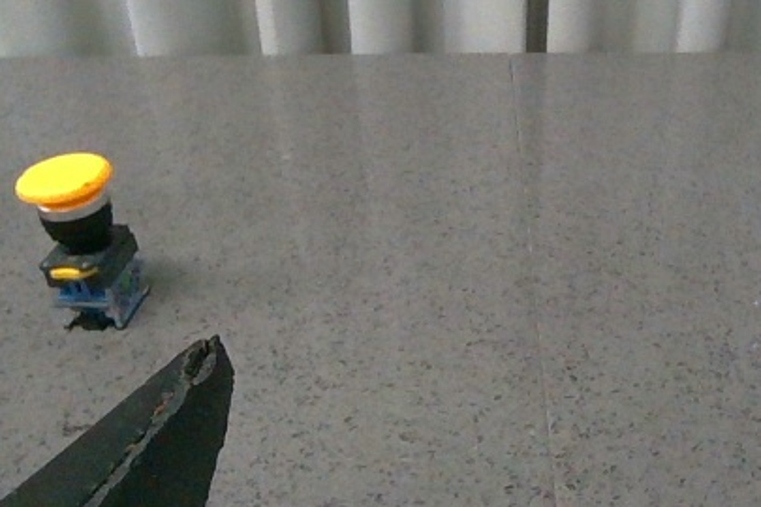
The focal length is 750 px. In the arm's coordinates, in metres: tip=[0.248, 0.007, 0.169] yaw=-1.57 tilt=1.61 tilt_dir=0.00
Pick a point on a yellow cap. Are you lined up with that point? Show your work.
Yellow cap: pixel (62, 181)
Going straight down, the gripper lands: below the image
Gap right in the image ~ -0.175 m
Gap up in the image ~ 0.200 m
Image right, in the arm's axes = (cos(yaw), sin(yaw)) = (cos(-1.57), sin(-1.57)) = (0.001, -1.000)
Image up, in the arm's axes = (-sin(yaw), cos(yaw)) = (1.000, 0.001)
Move = gap right * image right + gap up * image up = -0.175 * (0.001, -1.000) + 0.200 * (1.000, 0.001) = (0.200, 0.175) m
New position = tip + move = (0.248, 0.007) + (0.200, 0.175) = (0.448, 0.182) m
Distance to move = sqrt(0.200**2 + 0.175**2) = 0.266 m
Lined up (within 0.02 m)? 0.266 >= 0.02, so no
